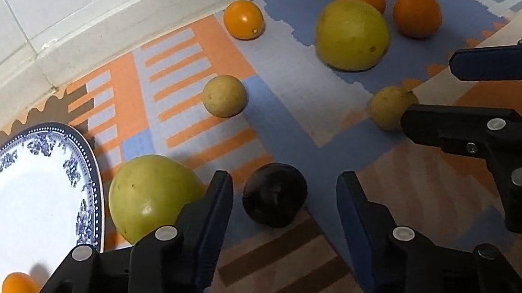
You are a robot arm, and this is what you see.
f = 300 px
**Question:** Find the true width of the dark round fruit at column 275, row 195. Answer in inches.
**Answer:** around 1.1 inches

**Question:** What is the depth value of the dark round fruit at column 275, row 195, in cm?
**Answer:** around 12.1 centimeters

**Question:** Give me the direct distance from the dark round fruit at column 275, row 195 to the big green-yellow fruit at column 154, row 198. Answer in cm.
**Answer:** around 5.2 centimeters

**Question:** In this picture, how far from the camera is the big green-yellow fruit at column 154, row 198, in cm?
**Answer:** around 11.0 centimeters

